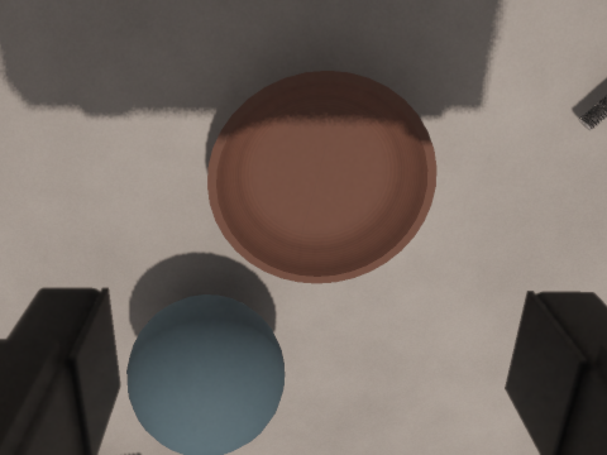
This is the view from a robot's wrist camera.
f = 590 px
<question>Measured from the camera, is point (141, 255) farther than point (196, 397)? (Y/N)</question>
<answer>Y</answer>
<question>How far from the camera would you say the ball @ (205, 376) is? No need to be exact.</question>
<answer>Maybe 7 inches.</answer>
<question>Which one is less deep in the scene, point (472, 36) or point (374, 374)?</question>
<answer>The nearer one is point (472, 36).</answer>
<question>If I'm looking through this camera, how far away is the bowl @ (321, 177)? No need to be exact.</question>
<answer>Around 8 inches.</answer>
